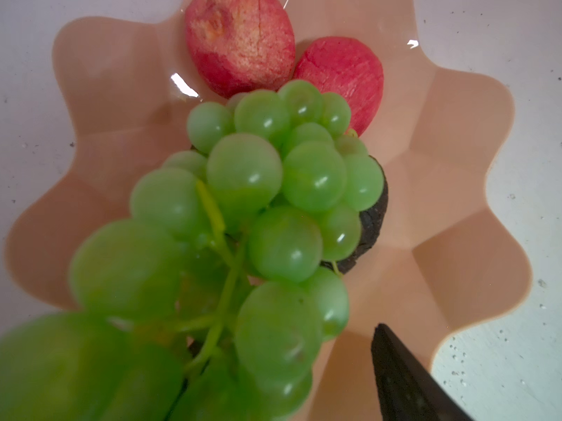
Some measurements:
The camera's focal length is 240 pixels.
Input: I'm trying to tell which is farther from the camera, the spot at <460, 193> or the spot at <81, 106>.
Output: spot at <460, 193>
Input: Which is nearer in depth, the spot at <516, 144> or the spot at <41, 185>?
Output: spot at <41, 185>
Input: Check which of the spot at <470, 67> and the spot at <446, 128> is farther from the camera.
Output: spot at <470, 67>
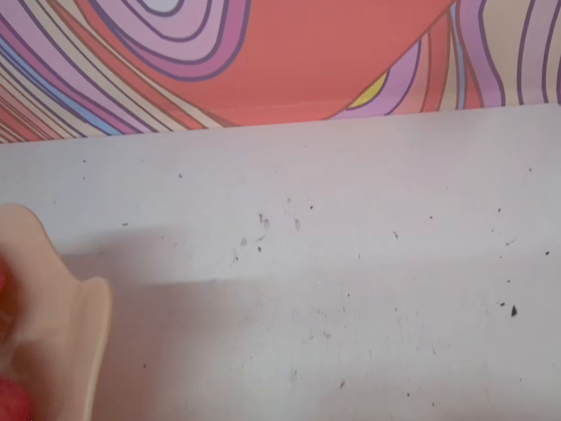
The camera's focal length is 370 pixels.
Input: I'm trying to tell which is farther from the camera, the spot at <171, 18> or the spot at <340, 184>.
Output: spot at <171, 18>
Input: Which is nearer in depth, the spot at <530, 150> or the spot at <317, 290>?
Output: spot at <317, 290>
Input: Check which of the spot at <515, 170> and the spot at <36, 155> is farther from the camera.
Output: spot at <36, 155>
